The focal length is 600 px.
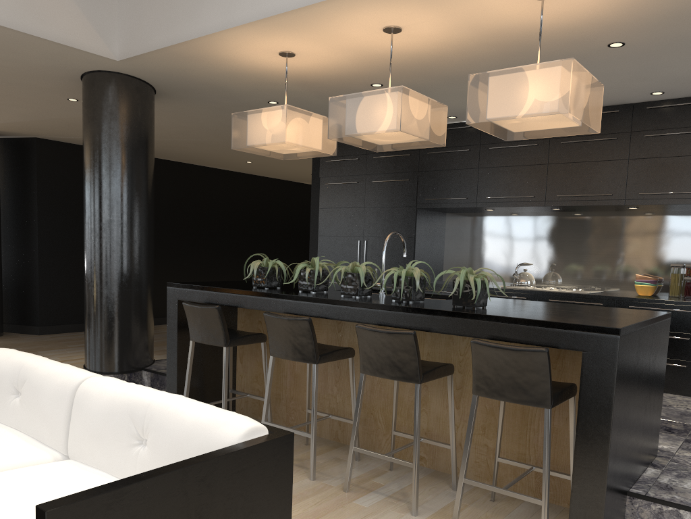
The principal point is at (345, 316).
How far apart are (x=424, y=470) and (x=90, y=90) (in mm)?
4030

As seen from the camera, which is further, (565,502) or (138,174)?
(138,174)

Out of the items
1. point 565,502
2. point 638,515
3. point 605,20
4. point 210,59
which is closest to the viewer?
point 638,515

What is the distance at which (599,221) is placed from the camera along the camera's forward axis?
6097 mm

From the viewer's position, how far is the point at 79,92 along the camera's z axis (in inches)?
222

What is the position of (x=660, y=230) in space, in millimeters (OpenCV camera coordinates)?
(3045, -836, 5762)

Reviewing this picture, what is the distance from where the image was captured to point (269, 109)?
4043 mm

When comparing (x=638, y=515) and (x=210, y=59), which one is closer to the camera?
(x=638, y=515)

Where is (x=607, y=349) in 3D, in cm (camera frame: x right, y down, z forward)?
(111, 14, 253)

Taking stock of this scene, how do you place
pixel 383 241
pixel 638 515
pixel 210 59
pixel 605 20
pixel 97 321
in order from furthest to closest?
pixel 383 241, pixel 97 321, pixel 210 59, pixel 605 20, pixel 638 515

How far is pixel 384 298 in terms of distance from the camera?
3.63 m

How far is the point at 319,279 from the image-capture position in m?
3.88

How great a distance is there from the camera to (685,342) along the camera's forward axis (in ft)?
16.7

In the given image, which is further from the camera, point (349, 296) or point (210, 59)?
point (210, 59)

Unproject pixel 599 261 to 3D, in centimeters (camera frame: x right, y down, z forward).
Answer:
(261, -56, 612)

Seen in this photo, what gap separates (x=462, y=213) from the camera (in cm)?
702

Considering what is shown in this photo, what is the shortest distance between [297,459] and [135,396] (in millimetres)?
1820

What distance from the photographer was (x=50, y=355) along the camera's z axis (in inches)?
276

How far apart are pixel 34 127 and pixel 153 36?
404 centimetres

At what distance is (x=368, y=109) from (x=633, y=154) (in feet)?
9.63

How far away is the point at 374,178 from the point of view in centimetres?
692

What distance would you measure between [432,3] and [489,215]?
373 cm

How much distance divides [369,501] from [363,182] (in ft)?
15.0
